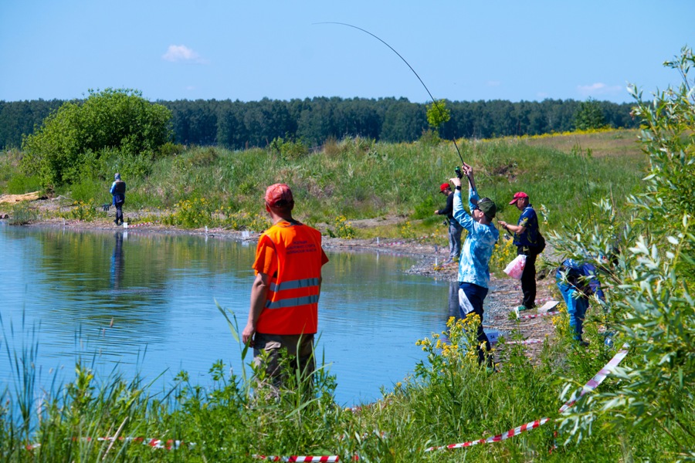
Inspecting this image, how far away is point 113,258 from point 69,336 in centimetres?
1944

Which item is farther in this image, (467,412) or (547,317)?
(547,317)

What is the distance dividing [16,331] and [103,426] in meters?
11.7

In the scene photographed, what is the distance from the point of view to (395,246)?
4962 centimetres

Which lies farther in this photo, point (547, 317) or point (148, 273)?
point (148, 273)

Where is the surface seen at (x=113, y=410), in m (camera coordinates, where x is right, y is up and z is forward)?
(-1.29, -0.98, 9.53)

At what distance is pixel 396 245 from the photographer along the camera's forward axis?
164 ft

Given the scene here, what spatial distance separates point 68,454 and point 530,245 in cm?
1716

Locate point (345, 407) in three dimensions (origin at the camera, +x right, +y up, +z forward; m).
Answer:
(-0.01, -1.35, 13.30)

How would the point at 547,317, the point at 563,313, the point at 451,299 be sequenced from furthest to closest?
the point at 451,299
the point at 547,317
the point at 563,313

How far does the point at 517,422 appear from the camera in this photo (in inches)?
448

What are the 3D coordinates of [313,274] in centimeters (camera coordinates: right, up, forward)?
(-23, -30, 1204)

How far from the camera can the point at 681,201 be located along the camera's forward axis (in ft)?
26.9

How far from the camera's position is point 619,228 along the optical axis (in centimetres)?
977

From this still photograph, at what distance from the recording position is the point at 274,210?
1206 cm

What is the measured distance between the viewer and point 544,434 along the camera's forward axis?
10649mm

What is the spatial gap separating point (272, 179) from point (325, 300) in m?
41.9

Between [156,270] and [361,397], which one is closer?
[361,397]

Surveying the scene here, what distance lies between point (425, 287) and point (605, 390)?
22416 millimetres

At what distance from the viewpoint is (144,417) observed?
1013 centimetres

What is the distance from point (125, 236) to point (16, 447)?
46.0 meters

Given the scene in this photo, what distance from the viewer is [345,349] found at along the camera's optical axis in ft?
66.3

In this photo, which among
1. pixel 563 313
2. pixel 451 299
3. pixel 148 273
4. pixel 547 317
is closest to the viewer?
pixel 563 313
